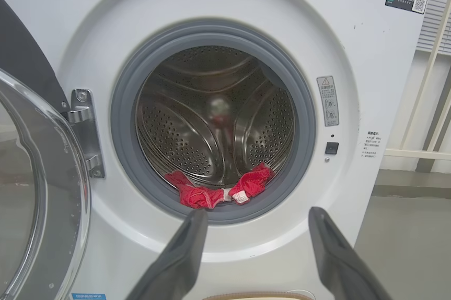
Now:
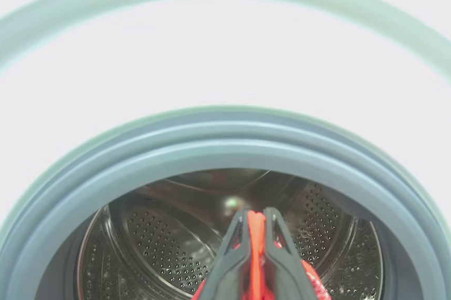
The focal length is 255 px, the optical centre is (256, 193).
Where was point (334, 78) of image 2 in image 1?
[257, 13]
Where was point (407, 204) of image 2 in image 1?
[288, 70]
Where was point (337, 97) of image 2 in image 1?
[258, 22]
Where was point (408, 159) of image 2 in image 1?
[287, 50]
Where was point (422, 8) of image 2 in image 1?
out of view
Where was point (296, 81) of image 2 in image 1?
[242, 14]
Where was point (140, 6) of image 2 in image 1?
out of view
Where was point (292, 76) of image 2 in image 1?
[241, 12]
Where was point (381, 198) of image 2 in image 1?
[276, 66]
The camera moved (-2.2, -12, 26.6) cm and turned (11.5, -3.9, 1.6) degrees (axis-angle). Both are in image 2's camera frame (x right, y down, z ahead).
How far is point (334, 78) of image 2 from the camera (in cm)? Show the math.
In image 1: (257, 13)
Lens distortion: small
Without the rotation = (257, 13) rotated by (-11.5, 3.9, -1.6) degrees = (270, 81)
Disparity in x = 270 - 334 = -64 px
Pixels from centre = 270 - 256 = 14 px
Depth = (focal length * move right - pixels from centre * move ahead) / disparity = (255 * (-2.2) - 14 * 26.6) / (-64) = (-561 - 372.4) / (-64) = -933.4 / (-64) = 14.6 cm
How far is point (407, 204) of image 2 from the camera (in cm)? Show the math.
In image 1: (288, 70)
Lens distortion: small
Without the rotation = (288, 70) rotated by (-11.5, 3.9, -1.6) degrees = (300, 126)
Disparity in x = 300 - 407 = -107 px
Pixels from centre = 300 - 256 = 44 px
Depth = (focal length * move right - pixels from centre * move ahead) / disparity = (255 * (-2.2) - 44 * 26.6) / (-107) = (-561 - 1170.4) / (-107) = -1731.4 / (-107) = 16.2 cm
